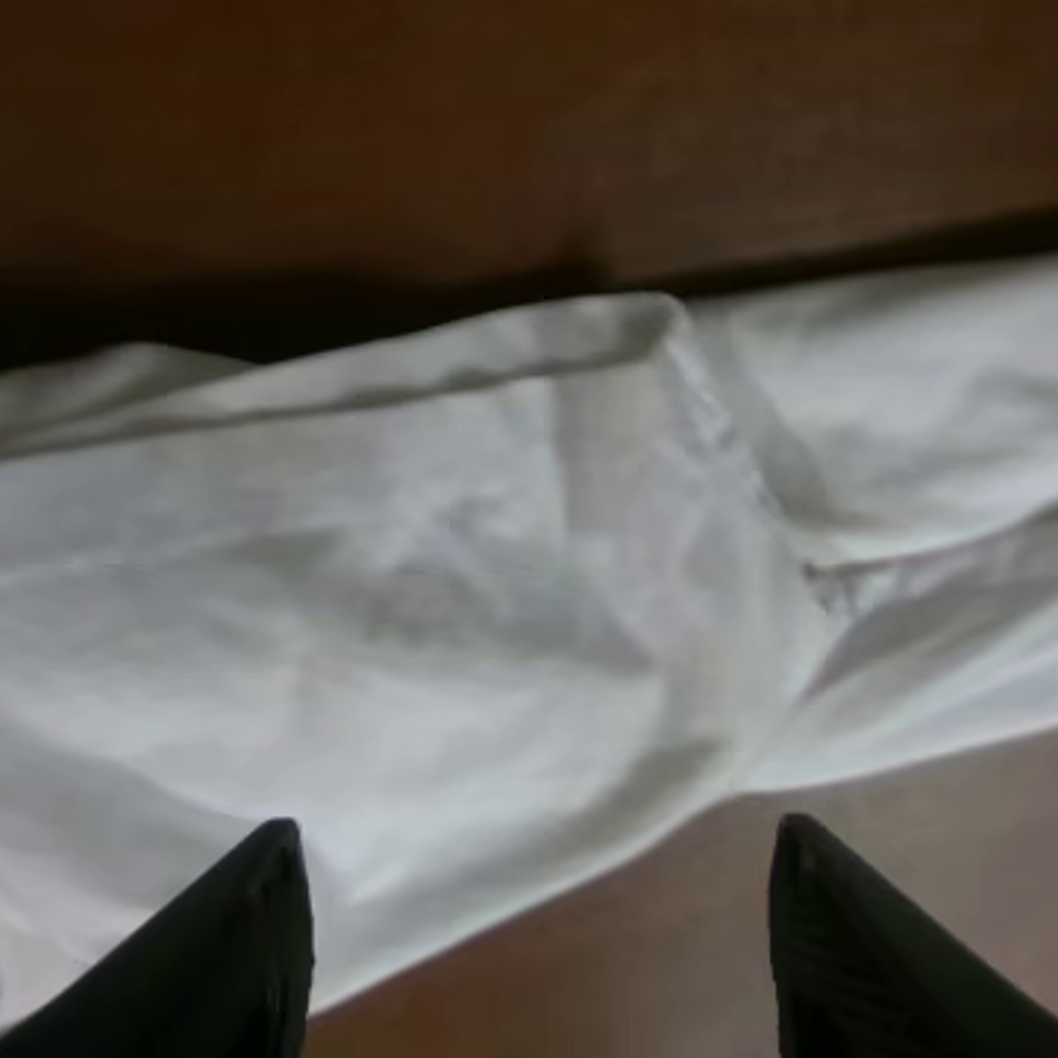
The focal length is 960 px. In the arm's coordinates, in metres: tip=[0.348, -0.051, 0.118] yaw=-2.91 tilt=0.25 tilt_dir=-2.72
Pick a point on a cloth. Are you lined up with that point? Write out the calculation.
Cloth: at (501, 583)
Spot straight below the gripper: (406, 484)
Error right in the image ≈ 0.018 m
Error up in the image ≈ -0.023 m
Image right, in the arm's axes = (cos(yaw), sin(yaw)) = (cos(-2.91), sin(-2.91)) = (-0.973, -0.230)
Image up, in the arm's axes = (-sin(yaw), cos(yaw)) = (0.230, -0.973)
Move = error right * image right + error up * image up = 0.018 * (-0.973, -0.230) + (-0.023) * (0.230, -0.973) = (-0.023, 0.018) m
New position = tip + move = (0.348, -0.051) + (-0.023, 0.018) = (0.325, -0.033) m
Length of the move = sqrt((-0.023)^2 + 0.018^2) = 0.029 m
Lined up (within 0.02 m)? 0.029 >= 0.02, so no
